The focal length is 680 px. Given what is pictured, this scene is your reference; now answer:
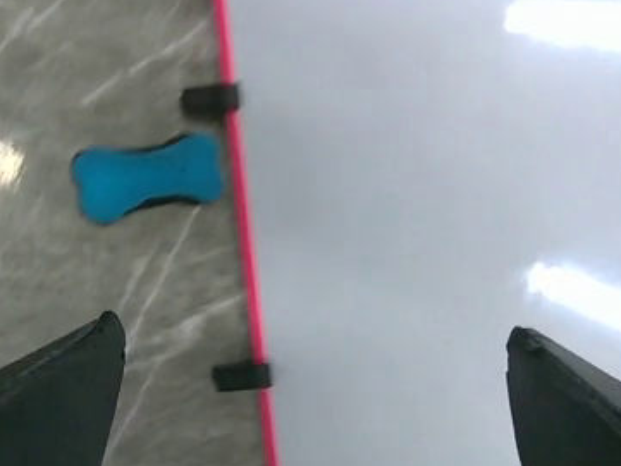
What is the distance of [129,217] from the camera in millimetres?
357

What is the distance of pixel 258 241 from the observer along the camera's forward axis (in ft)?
1.176

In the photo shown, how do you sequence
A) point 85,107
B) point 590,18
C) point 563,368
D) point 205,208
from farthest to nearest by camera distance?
point 205,208 > point 85,107 > point 590,18 > point 563,368

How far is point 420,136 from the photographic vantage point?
33.6 centimetres

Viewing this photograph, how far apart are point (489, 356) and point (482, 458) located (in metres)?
0.055

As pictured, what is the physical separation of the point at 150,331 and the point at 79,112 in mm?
118

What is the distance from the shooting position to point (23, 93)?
336 mm

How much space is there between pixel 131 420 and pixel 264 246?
11.6 centimetres

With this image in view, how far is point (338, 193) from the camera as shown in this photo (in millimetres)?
347

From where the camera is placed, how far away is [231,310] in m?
0.380

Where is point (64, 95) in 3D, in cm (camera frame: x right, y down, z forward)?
(-12.3, -6.9, 34.4)

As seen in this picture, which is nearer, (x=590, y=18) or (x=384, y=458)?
(x=590, y=18)

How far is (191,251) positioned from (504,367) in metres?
0.177

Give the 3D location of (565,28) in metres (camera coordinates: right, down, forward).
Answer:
(0.121, -0.097, 0.318)

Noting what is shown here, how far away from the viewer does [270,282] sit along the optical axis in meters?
0.359

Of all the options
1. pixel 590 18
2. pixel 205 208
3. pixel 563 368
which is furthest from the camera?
pixel 205 208

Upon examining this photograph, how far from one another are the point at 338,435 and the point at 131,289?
134 mm

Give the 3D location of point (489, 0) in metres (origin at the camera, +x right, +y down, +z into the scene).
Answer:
(0.086, -0.112, 0.324)

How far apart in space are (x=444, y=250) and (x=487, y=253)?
0.070 feet

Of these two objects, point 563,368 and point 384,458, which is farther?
point 384,458

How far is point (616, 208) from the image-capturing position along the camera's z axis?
318mm

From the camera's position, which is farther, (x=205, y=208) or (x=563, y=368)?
(x=205, y=208)

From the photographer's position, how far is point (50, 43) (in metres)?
0.342
